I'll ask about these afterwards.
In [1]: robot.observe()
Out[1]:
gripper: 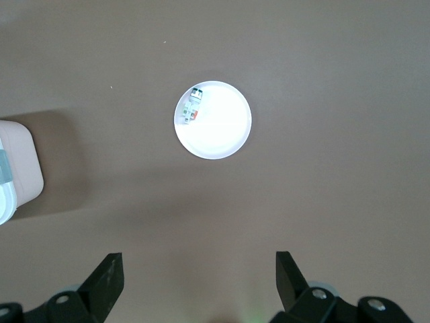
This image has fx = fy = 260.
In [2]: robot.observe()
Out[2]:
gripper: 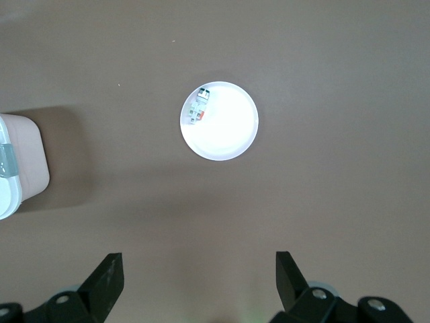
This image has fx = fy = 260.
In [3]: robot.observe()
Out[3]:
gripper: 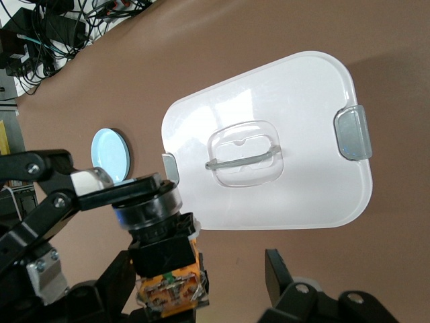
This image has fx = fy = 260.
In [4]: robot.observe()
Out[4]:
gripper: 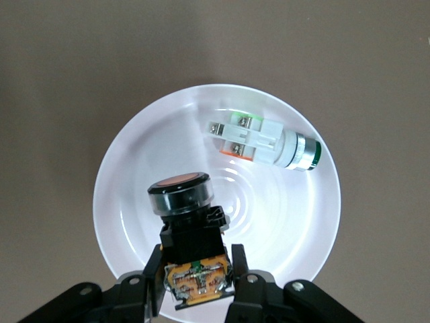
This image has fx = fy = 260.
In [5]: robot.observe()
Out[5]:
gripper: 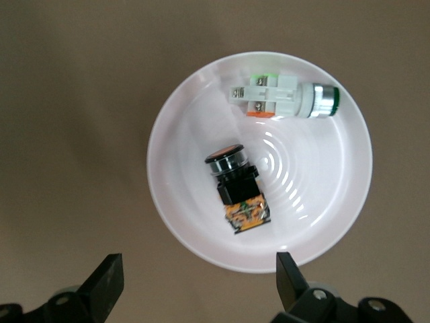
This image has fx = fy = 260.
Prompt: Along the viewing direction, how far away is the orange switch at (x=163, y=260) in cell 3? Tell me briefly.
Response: Depth: 12.5 centimeters.

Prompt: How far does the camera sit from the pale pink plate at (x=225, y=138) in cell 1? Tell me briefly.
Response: Around 63.4 centimeters.

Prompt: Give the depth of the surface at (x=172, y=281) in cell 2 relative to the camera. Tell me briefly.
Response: Approximately 69.7 centimeters.

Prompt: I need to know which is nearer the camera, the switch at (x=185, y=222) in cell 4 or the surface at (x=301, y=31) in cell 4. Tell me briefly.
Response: Looks like the switch at (x=185, y=222) in cell 4.

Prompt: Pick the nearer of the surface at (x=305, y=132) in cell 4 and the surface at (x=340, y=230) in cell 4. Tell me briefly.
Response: That would be the surface at (x=305, y=132) in cell 4.

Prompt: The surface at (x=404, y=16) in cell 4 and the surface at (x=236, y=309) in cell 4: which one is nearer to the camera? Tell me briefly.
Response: The surface at (x=236, y=309) in cell 4 sits closer.

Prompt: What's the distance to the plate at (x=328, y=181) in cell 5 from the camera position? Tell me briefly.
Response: Looks like 22.3 centimeters.

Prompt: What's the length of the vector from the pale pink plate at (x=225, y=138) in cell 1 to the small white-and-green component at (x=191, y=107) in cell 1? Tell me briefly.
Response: roughly 11.0 centimeters

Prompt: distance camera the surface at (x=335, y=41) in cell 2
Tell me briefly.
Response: Approximately 58.9 centimeters.

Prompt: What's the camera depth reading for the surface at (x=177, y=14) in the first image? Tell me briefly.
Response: 59.8 centimeters.

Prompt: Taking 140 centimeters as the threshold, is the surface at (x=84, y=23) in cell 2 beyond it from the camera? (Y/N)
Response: N

